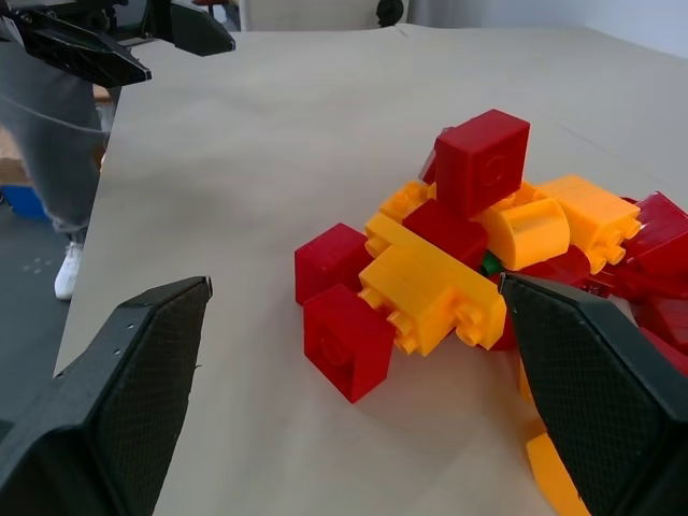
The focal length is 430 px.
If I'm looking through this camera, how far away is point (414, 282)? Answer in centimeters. Depth: 15.7 centimeters.
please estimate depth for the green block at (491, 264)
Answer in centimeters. Its depth is about 18.1 centimeters.
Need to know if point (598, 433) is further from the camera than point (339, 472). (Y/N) N
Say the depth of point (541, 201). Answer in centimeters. It's 17.7 centimeters away.
